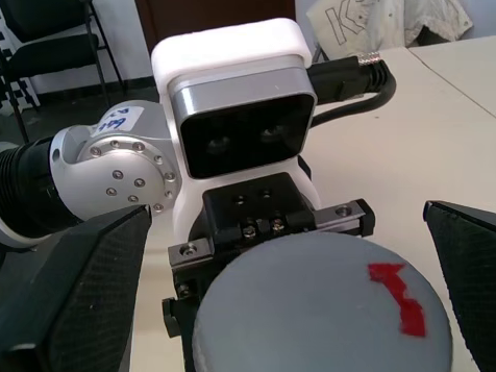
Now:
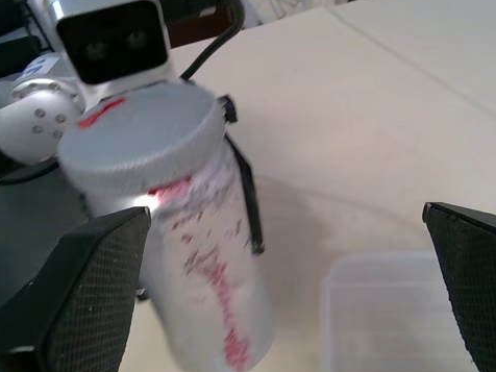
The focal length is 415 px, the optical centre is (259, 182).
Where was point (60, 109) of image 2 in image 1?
[141, 173]
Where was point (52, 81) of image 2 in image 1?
[136, 141]
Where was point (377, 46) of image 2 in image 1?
[466, 102]
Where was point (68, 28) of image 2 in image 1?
[195, 129]
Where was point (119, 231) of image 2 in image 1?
on the gripper
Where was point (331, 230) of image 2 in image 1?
hidden
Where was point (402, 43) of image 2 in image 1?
[494, 102]
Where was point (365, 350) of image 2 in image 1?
out of view
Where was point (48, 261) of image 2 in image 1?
on the gripper
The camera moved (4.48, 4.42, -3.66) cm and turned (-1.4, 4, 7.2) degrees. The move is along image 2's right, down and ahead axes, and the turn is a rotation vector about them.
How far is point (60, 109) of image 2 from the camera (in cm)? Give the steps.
In image 1: (141, 173)
Lens distortion: small
With the camera's turn undone = (141, 173) rotated by (1.4, -4, -7.2) degrees = (108, 180)
Disparity in y = 180 - 109 = 71 px
Pixels from centre = 180 - 182 = -2 px
Depth = (focal length * move down - pixels from centre * move ahead) / disparity = (415 * 4.42 - (-2) * (-3.66)) / 71 = (1834.3 - 7.32) / 71 = 1826.98 / 71 = 25.7 cm
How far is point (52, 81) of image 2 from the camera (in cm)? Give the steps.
In image 1: (136, 141)
Lens distortion: small
With the camera's turn undone = (136, 141) rotated by (1.4, -4, -7.2) degrees = (99, 148)
Disparity in y = 148 - 81 = 67 px
Pixels from centre = 148 - 182 = -34 px
Depth = (focal length * move down - pixels from centre * move ahead) / disparity = (415 * 4.42 - (-34) * (-3.66)) / 67 = (1834.3 - 124.44) / 67 = 1709.86 / 67 = 25.5 cm
